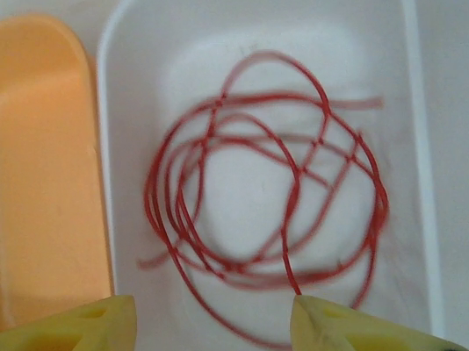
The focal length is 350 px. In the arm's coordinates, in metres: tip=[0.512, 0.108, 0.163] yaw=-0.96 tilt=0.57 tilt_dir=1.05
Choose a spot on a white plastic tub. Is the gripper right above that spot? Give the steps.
White plastic tub: pixel (176, 35)
Where the gripper would land: (267, 249)
Offset right in the picture ≈ -0.058 m
Offset up in the picture ≈ 0.141 m
Picture right, in the arm's axes = (cos(yaw), sin(yaw)) = (cos(-0.96), sin(-0.96)) = (0.574, -0.819)
Picture up, in the arm's axes = (-sin(yaw), cos(yaw)) = (0.819, 0.574)
Move = offset right × picture right + offset up × picture up = -0.058 × (0.574, -0.819) + 0.141 × (0.819, 0.574) = (0.082, 0.128) m
Target = tip + move = (0.512, 0.108) + (0.082, 0.128) = (0.594, 0.236) m
Length of the move = √(0.082² + 0.128²) = 0.152 m
Lined up (within 0.02 m)? 0.152 ≥ 0.02, so no
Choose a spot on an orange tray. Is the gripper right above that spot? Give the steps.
Orange tray: pixel (18, 250)
Where the gripper would land: (267, 249)
Offset right in the picture ≈ -0.204 m
Offset up in the picture ≈ -0.011 m
Picture right, in the arm's axes = (cos(yaw), sin(yaw)) = (cos(-0.96), sin(-0.96)) = (0.574, -0.819)
Picture up, in the arm's axes = (-sin(yaw), cos(yaw)) = (0.819, 0.574)
Move = offset right × picture right + offset up × picture up = -0.204 × (0.574, -0.819) + (-0.011) × (0.819, 0.574) = (-0.126, 0.161) m
Target = tip + move = (0.512, 0.108) + (-0.126, 0.161) = (0.386, 0.269) m
Length of the move = √((-0.126)² + 0.161²) = 0.204 m
Lined up (within 0.02 m)? 0.204 ≥ 0.02, so no
